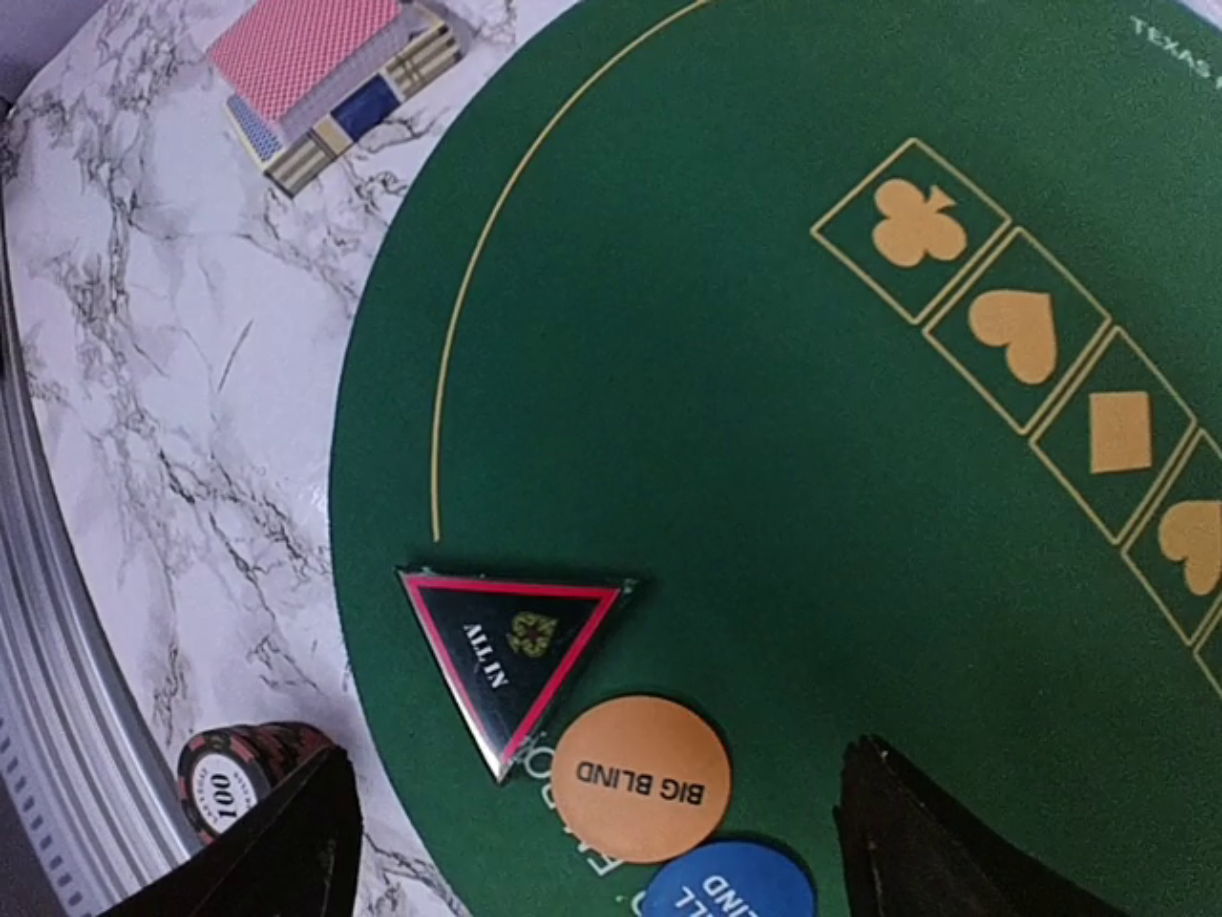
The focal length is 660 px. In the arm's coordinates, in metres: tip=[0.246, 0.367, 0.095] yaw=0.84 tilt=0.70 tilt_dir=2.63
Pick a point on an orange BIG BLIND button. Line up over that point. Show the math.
Orange BIG BLIND button: at (642, 765)
Where the gripper would land: (650, 711)
Gap right in the image: about -0.002 m
Gap up in the image: about -0.015 m
Image right, in the arm's axes = (cos(yaw), sin(yaw)) = (cos(0.84), sin(0.84)) = (0.667, 0.745)
Image up, in the arm's axes = (-sin(yaw), cos(yaw)) = (-0.745, 0.667)
Move = gap right * image right + gap up * image up = -0.002 * (0.667, 0.745) + (-0.015) * (-0.745, 0.667) = (0.010, -0.011) m
Goal = tip + move = (0.246, 0.367) + (0.010, -0.011) = (0.256, 0.356) m
Distance to move = sqrt(0.010^2 + (-0.011)^2) = 0.015 m
Lined up before moving (within 0.02 m)? 0.015 < 0.02, so yes
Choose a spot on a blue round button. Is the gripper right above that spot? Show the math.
Blue round button: at (728, 877)
Where the gripper would land: (650, 711)
Gap right in the image: about 0.022 m
Gap up in the image: about -0.050 m
Image right, in the arm's axes = (cos(yaw), sin(yaw)) = (cos(0.84), sin(0.84)) = (0.667, 0.745)
Image up, in the arm's axes = (-sin(yaw), cos(yaw)) = (-0.745, 0.667)
Move = gap right * image right + gap up * image up = 0.022 * (0.667, 0.745) + (-0.050) * (-0.745, 0.667) = (0.052, -0.017) m
Goal = tip + move = (0.246, 0.367) + (0.052, -0.017) = (0.298, 0.350) m
Distance to move = sqrt(0.052^2 + (-0.017)^2) = 0.055 m
Lined up (within 0.02 m)? 0.055 >= 0.02, so no
